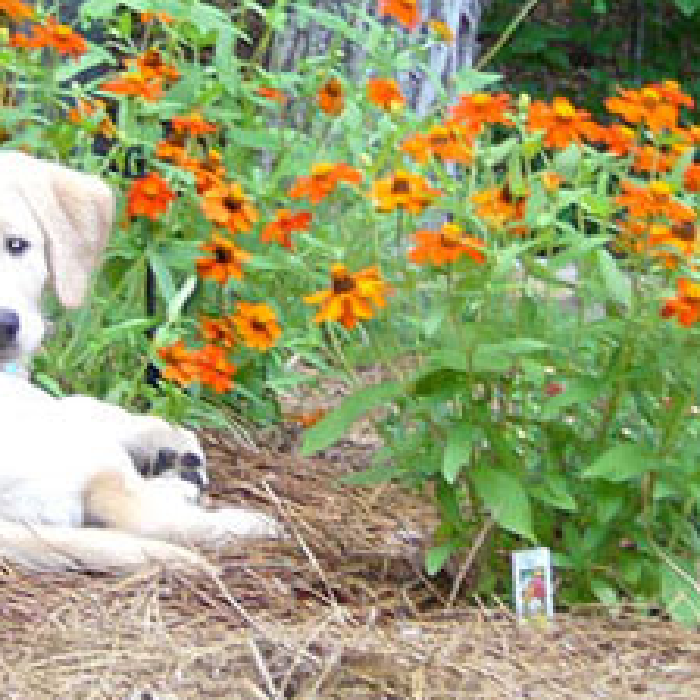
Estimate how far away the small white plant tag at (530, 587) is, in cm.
310.2
